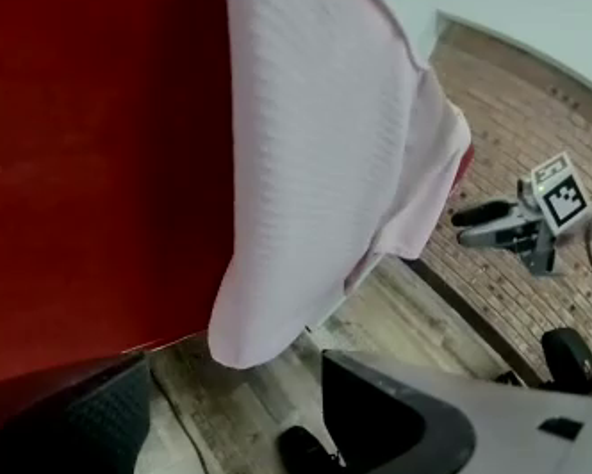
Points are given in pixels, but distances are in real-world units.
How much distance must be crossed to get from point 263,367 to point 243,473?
0.992 ft

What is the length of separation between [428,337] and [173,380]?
3.938 feet

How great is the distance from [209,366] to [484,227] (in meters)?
0.72

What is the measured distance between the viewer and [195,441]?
0.54 m

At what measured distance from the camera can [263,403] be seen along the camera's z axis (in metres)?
0.70

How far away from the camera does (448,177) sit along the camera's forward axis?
41.5 cm

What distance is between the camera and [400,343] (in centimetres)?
118.3

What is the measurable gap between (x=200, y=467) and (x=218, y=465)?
0.04 meters

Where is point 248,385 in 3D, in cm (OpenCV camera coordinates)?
(-12.2, 43.2, 71.8)

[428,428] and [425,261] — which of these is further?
[425,261]

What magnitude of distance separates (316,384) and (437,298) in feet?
3.73

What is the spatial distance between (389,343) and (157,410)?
95.4cm

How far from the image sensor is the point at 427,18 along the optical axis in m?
1.20

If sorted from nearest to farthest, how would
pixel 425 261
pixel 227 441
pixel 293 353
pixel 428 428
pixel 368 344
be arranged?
pixel 428 428, pixel 227 441, pixel 293 353, pixel 368 344, pixel 425 261

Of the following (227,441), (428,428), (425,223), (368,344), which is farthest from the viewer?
(368,344)

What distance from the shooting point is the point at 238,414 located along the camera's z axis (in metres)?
0.64

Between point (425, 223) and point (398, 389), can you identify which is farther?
point (425, 223)

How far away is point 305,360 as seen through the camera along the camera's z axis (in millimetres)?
873

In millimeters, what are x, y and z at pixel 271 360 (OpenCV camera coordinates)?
(-66, 393, 815)

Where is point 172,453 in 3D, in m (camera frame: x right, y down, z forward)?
(-0.265, 0.521, 0.496)

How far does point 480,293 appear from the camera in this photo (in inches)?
59.11

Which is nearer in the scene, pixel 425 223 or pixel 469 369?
pixel 425 223

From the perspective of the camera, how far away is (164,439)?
512 mm
